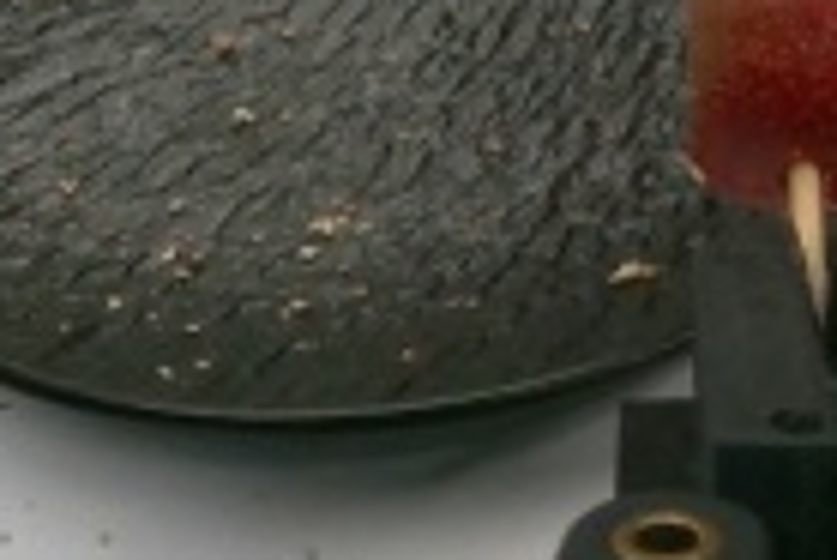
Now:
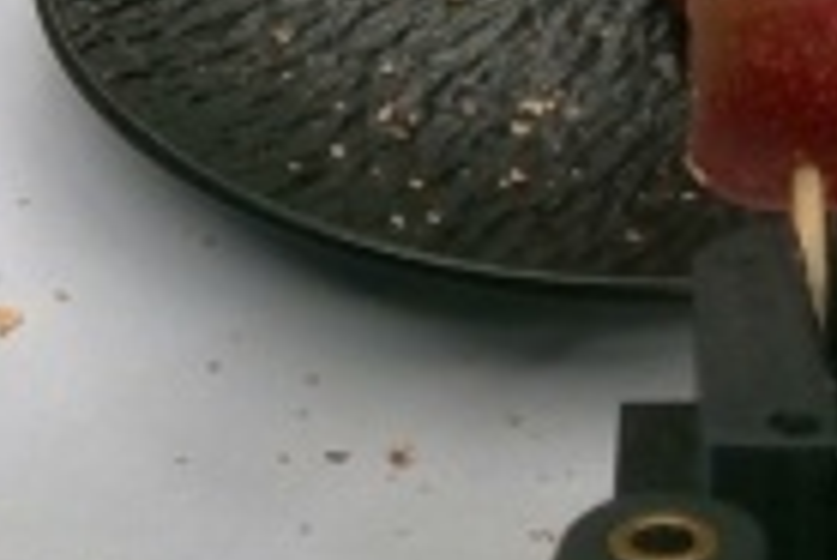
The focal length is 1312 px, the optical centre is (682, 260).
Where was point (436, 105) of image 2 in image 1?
[225, 238]
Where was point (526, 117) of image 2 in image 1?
[316, 238]
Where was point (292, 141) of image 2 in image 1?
[67, 298]
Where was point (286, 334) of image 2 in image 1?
[78, 495]
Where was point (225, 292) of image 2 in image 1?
[18, 458]
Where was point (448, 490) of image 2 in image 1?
out of view
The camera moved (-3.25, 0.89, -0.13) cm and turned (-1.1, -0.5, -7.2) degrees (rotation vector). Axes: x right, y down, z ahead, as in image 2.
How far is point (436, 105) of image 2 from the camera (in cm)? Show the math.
Match in image 1: (225, 238)
Lens distortion: small
With the camera's turn undone = (225, 238) rotated by (1.1, 0.5, 7.2) degrees = (245, 157)
Disparity in x = 245 - 436 = -191 px
Pixels from centre = 245 - 682 = -437 px
Depth = (focal length * move right - pixels from centre * move ahead) / disparity = (1312 * (-3.25) - (-437) * (-0.13)) / (-191) = (-4264 - 56.81) / (-191) = -4320.81 / (-191) = 22.6 cm
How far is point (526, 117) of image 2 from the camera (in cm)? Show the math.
Match in image 1: (316, 238)
Lens distortion: small
With the camera's turn undone = (316, 238) rotated by (1.1, 0.5, 7.2) degrees = (335, 168)
Disparity in x = 335 - 526 = -191 px
Pixels from centre = 335 - 682 = -347 px
Depth = (focal length * move right - pixels from centre * move ahead) / disparity = (1312 * (-3.25) - (-347) * (-0.13)) / (-191) = (-4264 - 45.11) / (-191) = -4309.11 / (-191) = 22.6 cm
